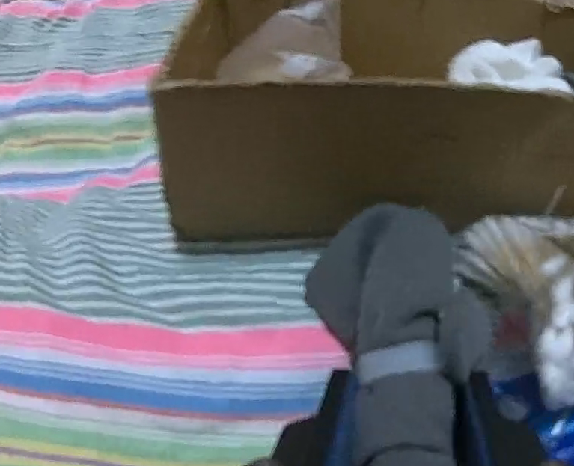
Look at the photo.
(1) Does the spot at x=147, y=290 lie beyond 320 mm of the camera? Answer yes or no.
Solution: No.
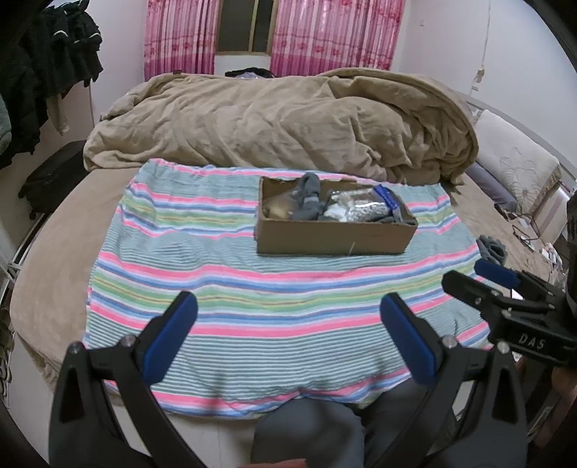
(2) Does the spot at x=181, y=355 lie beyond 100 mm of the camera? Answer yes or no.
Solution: Yes.
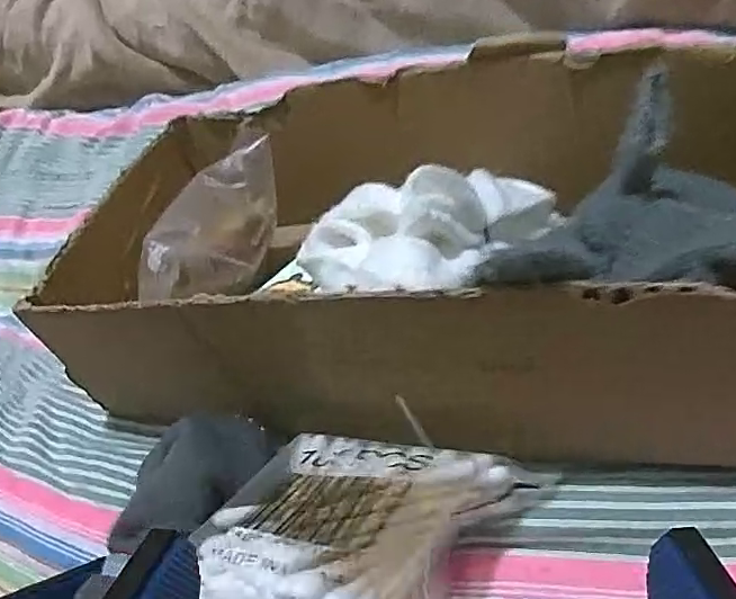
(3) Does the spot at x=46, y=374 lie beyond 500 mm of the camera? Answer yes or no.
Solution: No.
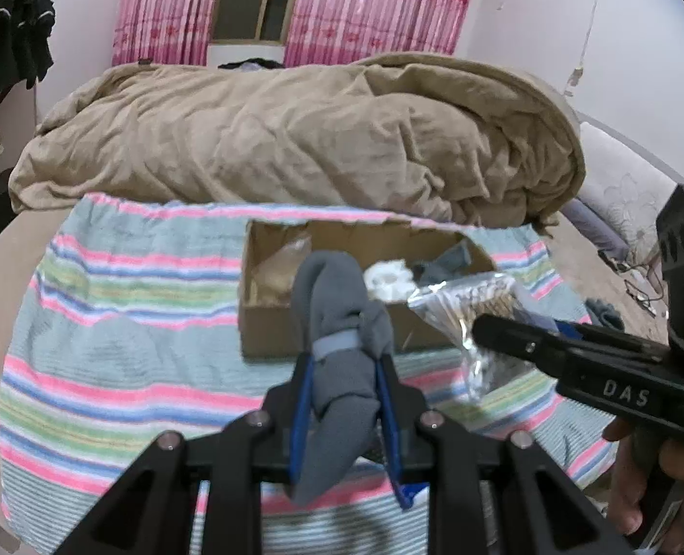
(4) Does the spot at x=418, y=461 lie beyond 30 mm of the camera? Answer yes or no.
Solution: Yes.
